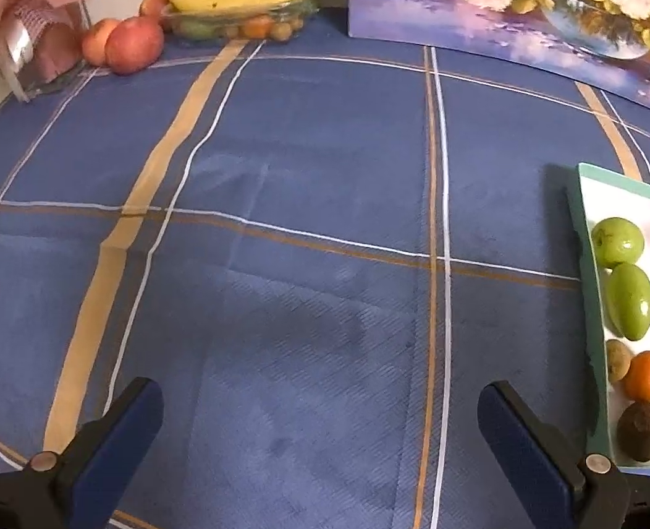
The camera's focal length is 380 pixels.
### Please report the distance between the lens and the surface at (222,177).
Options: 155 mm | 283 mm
283 mm

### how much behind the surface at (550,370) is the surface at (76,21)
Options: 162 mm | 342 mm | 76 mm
162 mm

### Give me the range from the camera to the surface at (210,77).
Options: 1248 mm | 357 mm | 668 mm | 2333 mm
357 mm

